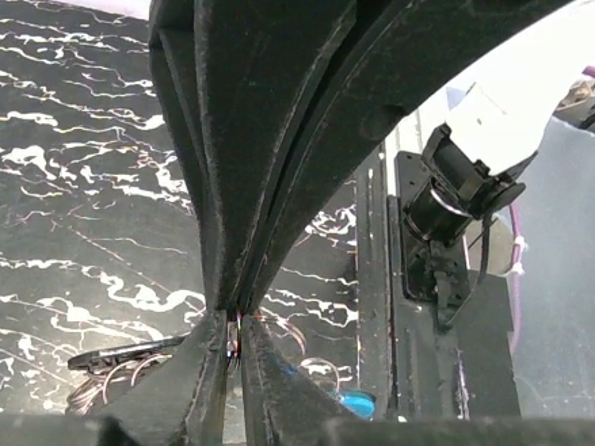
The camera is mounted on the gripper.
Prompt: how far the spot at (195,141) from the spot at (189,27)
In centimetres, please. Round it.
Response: approximately 3 centimeters

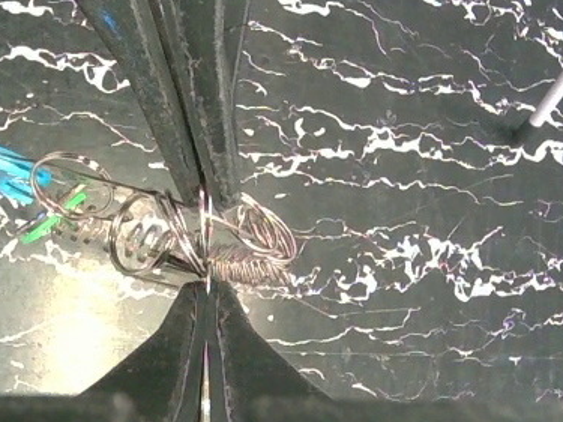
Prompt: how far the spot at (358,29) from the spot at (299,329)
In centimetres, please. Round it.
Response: approximately 28 centimeters

